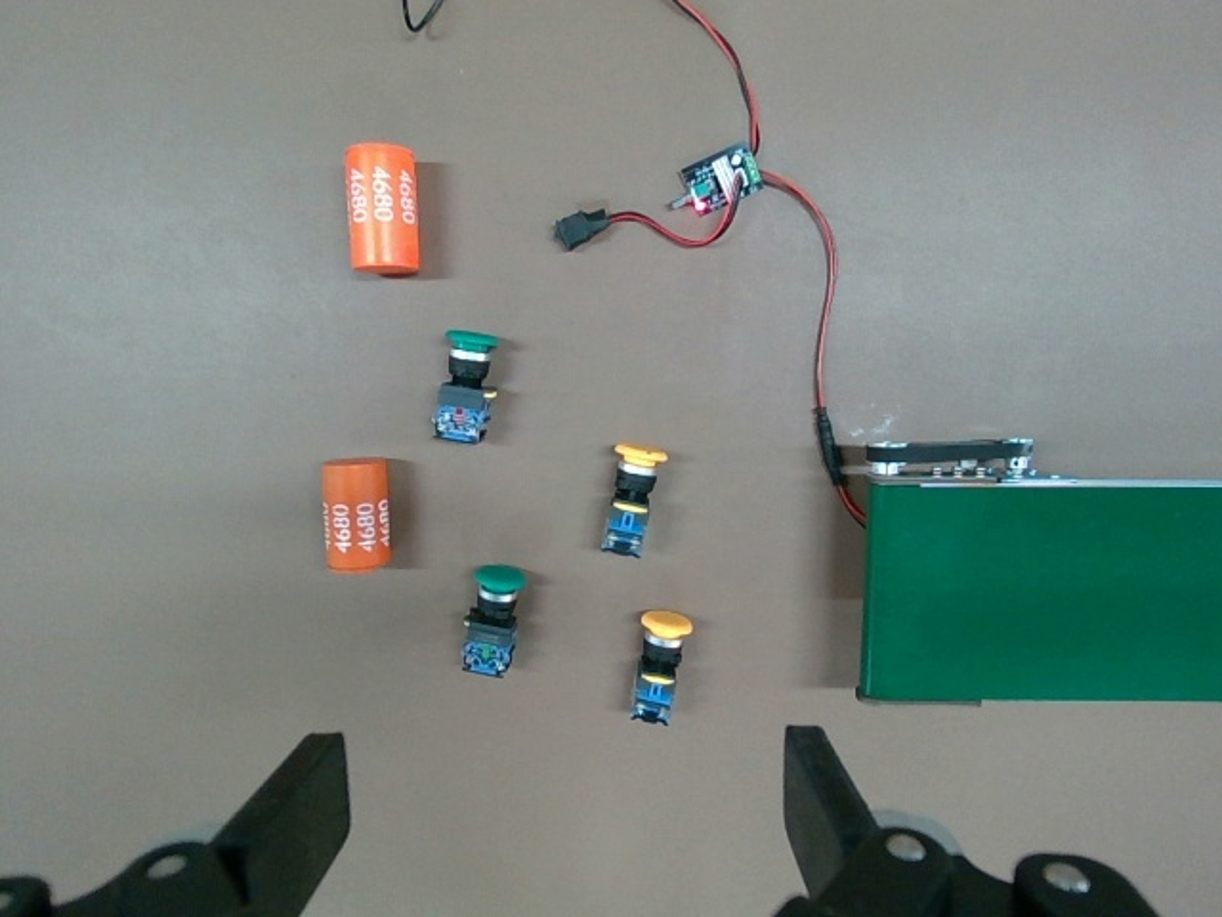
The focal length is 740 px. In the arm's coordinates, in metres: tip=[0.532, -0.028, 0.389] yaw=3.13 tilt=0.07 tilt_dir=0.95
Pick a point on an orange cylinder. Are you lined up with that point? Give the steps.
Orange cylinder: pixel (384, 214)
Spot straight below the gripper: (622, 480)
Offset right in the picture ~ -0.157 m
Offset up in the picture ~ 0.184 m
Picture right, in the arm's axes = (cos(yaw), sin(yaw)) = (cos(3.13), sin(3.13)) = (-1.000, 0.012)
Picture up, in the arm's axes = (-sin(yaw), cos(yaw)) = (-0.012, -1.000)
Move = offset right * picture right + offset up * picture up = -0.157 * (-1.000, 0.012) + 0.184 * (-0.012, -1.000) = (0.155, -0.186) m
Target = tip + move = (0.532, -0.028) + (0.155, -0.186) = (0.687, -0.214) m
Length of the move = sqrt(0.155**2 + (-0.186)**2) = 0.242 m
Lined up (within 0.02 m)? 0.242 >= 0.02, so no
